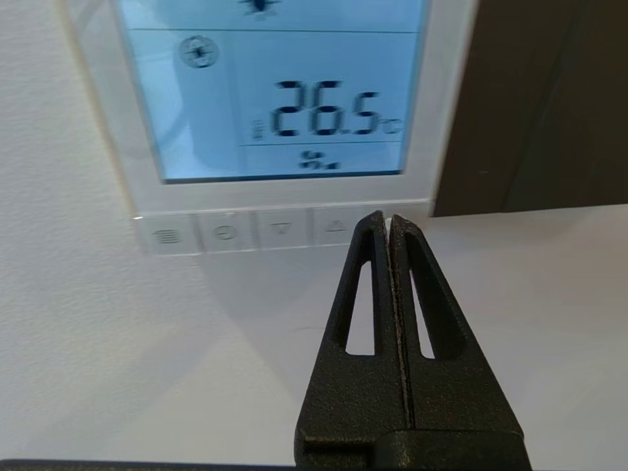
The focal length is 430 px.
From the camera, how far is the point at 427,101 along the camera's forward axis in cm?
10.3

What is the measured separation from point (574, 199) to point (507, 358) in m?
0.107

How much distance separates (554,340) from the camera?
210 millimetres

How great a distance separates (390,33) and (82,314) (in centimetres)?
14.1

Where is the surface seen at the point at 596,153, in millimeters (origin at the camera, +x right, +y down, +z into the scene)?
(91, -26, 129)

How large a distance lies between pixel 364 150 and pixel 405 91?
18 mm

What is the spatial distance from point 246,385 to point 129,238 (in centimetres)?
9.3

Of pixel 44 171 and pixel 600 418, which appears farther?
pixel 600 418

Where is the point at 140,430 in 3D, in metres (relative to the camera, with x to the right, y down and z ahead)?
(-0.083, 0.094, 0.211)

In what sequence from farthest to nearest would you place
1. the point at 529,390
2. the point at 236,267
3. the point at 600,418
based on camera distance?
1. the point at 600,418
2. the point at 529,390
3. the point at 236,267

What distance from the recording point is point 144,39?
0.293ft

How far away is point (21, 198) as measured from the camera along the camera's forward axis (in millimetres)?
129

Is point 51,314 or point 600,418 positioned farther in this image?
point 600,418

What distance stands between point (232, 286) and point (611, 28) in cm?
14.1

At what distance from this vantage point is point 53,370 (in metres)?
0.177

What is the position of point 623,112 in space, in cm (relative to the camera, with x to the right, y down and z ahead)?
(9.3, -3.7, 12.0)

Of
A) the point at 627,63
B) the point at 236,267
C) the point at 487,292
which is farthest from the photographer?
the point at 487,292

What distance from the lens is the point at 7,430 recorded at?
0.197m

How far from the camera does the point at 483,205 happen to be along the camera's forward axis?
5.39 inches

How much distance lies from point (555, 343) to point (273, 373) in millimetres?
146

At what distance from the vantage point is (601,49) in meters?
0.107

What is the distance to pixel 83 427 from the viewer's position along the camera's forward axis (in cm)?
20.3

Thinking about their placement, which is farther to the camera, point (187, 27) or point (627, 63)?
point (627, 63)
